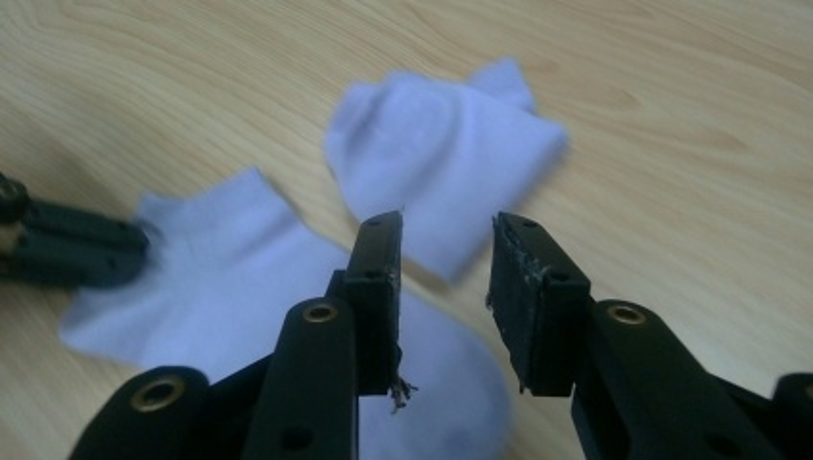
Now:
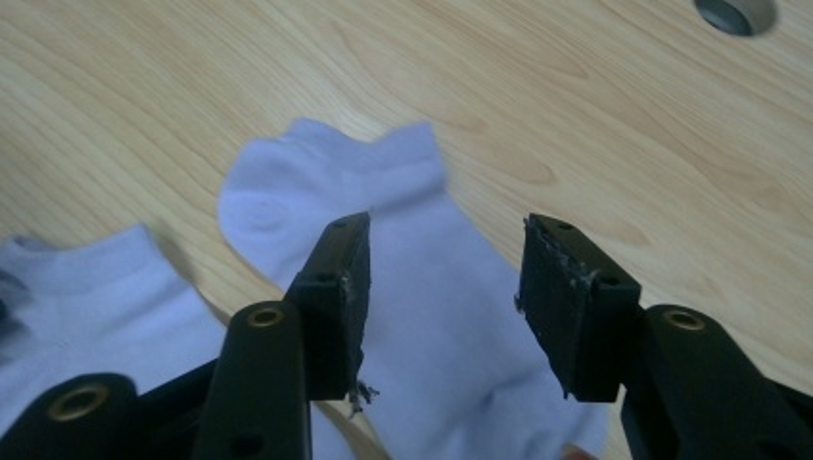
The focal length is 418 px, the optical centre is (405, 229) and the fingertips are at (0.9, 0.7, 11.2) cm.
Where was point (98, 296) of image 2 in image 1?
[222, 232]
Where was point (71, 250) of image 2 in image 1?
[197, 196]
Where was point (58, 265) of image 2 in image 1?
[187, 211]
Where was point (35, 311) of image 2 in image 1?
[170, 249]
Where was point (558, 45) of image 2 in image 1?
out of view
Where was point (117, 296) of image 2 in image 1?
[239, 232]
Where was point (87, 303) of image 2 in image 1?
[213, 240]
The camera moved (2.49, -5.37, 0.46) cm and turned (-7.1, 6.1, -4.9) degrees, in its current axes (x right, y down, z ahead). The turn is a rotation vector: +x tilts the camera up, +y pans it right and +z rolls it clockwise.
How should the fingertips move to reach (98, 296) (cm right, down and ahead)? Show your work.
Match in image 1: (222, 232)
Lens distortion: small
With the camera's turn undone = (222, 232) rotated by (7.1, -6.1, 4.9) degrees = (167, 160)
Disparity in y = 160 - 296 = -136 px
Pixels from centre = 160 - 229 = -69 px
Depth = (focal length * move down - pixels from centre * move ahead) / disparity = (418 * (-5.37) - (-69) * 0.46) / (-136) = (-2244.66 - (-31.74)) / (-136) = -2212.92 / (-136) = 16.3 cm
Right of the camera = (x - centre x) * depth / focal length = (98 - 405) * 16.3 / 418 = -12.0 cm
Down from the camera = (y - centre y) * depth / focal length = (296 - 229) * 16.3 / 418 = 2.6 cm
From the fingertips = (right, down, depth) - fingertips = (-12.0, 2.6, 16.3) - (0.9, 0.7, 11.2) = (-12.9, 1.9, 5.1) cm
Between the fingers? no
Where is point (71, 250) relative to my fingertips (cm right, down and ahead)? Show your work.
Match in image 1: (197, 196)
Lens distortion: small
With the camera's turn undone = (197, 196) rotated by (7.1, -6.1, 4.9) degrees = (139, 118)
Disparity in y = 118 - 250 = -132 px
Pixels from centre = 118 - 229 = -111 px
Depth = (focal length * move down - pixels from centre * move ahead) / disparity = (418 * (-5.37) - (-111) * 0.46) / (-132) = (-2244.66 - (-51.06)) / (-132) = -2193.6 / (-132) = 16.6 cm
Right of the camera = (x - centre x) * depth / focal length = (71 - 405) * 16.6 / 418 = -13.3 cm
Down from the camera = (y - centre y) * depth / focal length = (250 - 229) * 16.6 / 418 = 0.8 cm
From the fingertips = (right, down, depth) - fingertips = (-13.3, 0.8, 16.6) - (0.9, 0.7, 11.2) = (-14.2, 0.1, 5.4) cm
Between the fingers? no
